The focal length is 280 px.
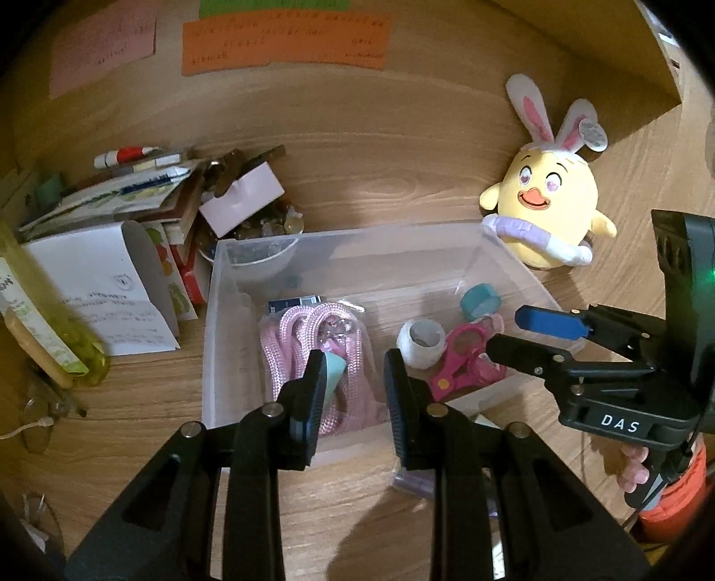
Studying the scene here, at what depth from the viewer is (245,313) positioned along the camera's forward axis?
0.746 feet

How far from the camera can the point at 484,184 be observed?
37.6 centimetres

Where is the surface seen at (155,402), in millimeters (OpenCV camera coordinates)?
(-166, 93, 167)

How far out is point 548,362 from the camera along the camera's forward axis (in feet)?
0.388

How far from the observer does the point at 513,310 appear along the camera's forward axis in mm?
234

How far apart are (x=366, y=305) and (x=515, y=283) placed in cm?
14.7

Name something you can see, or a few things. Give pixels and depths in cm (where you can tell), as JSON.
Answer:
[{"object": "pink rope", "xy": [309, 340]}, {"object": "white tape roll", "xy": [422, 344]}, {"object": "yellow-green bottle", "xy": [40, 313]}, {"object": "pink scissors", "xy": [460, 362], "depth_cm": 21.0}, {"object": "yellow plush chick", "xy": [548, 215], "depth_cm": 27.2}, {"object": "mint-green tube", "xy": [334, 373], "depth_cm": 17.1}]

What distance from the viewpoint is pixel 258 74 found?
19.3 cm

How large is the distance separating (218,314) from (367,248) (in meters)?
0.139

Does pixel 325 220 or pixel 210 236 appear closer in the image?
pixel 210 236

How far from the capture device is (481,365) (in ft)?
0.668

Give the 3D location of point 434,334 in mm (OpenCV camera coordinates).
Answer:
(64, 38, 218)

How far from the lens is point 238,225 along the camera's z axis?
8.71 inches

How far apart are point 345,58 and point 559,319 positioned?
30.3 cm

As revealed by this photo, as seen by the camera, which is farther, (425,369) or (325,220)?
(325,220)

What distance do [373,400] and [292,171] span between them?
0.803ft

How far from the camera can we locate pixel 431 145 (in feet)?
1.009

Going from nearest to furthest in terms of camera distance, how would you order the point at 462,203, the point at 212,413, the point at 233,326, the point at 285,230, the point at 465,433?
1. the point at 465,433
2. the point at 212,413
3. the point at 233,326
4. the point at 285,230
5. the point at 462,203
